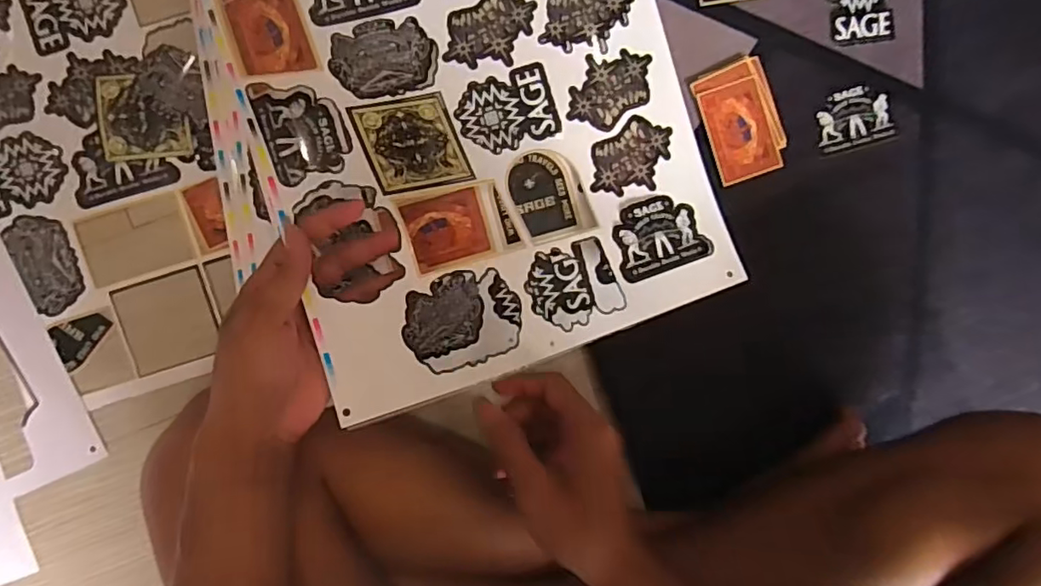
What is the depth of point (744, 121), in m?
0.48
